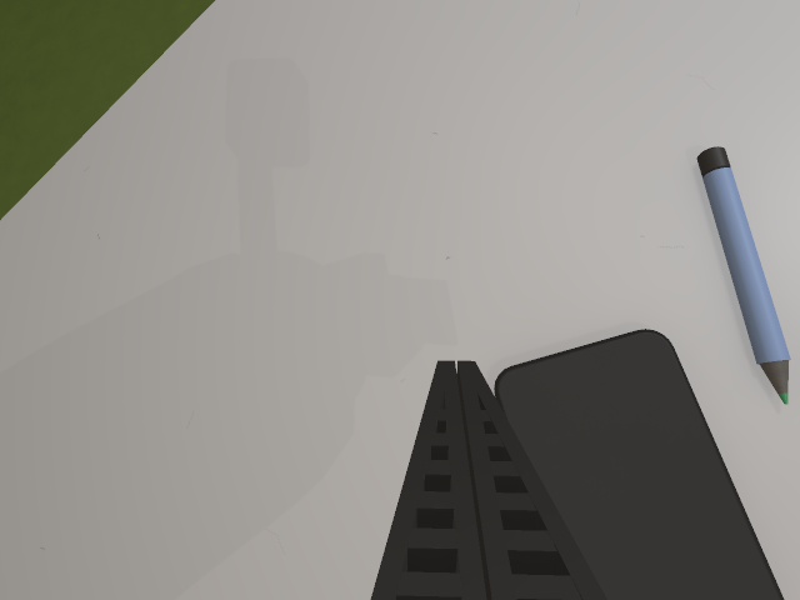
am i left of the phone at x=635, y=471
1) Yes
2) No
1
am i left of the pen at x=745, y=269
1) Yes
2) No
1
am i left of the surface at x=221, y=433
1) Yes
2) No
2
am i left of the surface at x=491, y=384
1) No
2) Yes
2
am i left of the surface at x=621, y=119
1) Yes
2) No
1
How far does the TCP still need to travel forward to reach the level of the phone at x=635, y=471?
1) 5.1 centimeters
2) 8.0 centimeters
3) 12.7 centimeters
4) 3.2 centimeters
4
